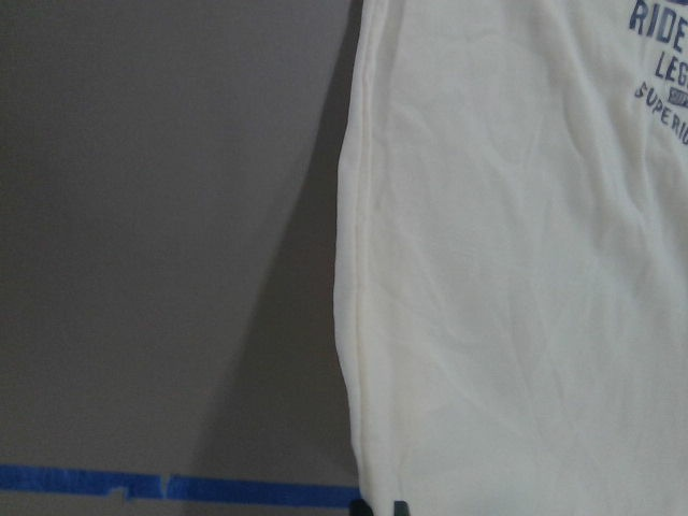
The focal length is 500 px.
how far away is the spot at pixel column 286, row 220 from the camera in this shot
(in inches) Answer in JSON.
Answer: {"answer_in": 8}
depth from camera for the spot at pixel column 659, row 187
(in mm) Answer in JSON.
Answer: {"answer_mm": 247}
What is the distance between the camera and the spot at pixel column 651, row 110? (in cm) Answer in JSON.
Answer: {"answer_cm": 24}
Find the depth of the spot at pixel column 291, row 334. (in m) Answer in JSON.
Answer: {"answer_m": 0.21}
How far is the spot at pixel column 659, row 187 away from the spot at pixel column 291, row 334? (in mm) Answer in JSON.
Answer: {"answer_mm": 194}
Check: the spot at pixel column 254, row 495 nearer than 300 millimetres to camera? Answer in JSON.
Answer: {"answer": true}
